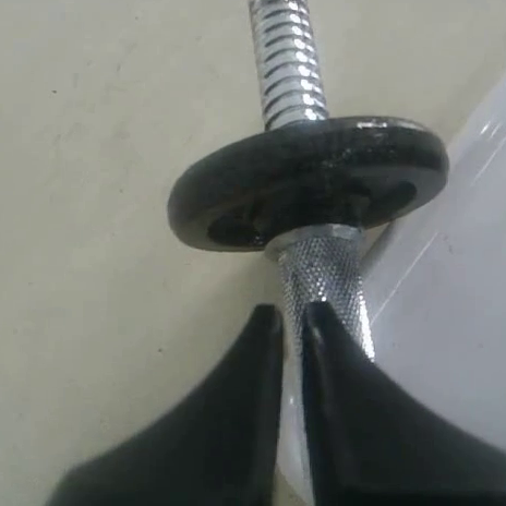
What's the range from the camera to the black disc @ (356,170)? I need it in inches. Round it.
5 inches

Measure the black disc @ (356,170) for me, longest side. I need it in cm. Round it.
8 centimeters

